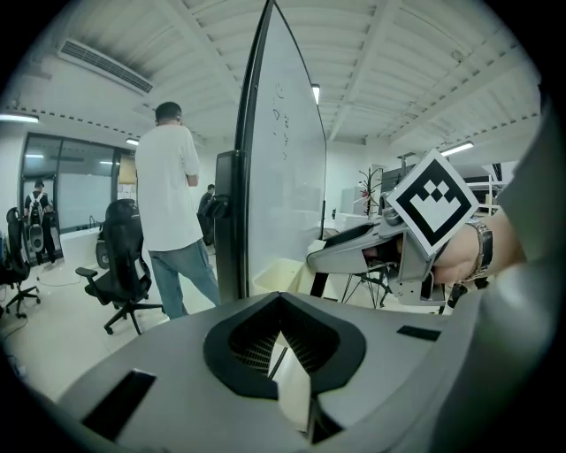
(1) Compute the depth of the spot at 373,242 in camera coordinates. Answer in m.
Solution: 0.109 m
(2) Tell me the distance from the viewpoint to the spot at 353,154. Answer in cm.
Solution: 302.9 cm
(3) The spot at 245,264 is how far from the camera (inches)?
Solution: 5.9 in
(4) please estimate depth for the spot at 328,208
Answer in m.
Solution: 3.294 m
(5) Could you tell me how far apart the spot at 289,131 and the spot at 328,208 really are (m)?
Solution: 3.255 m
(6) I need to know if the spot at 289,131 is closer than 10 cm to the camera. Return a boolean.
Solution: False
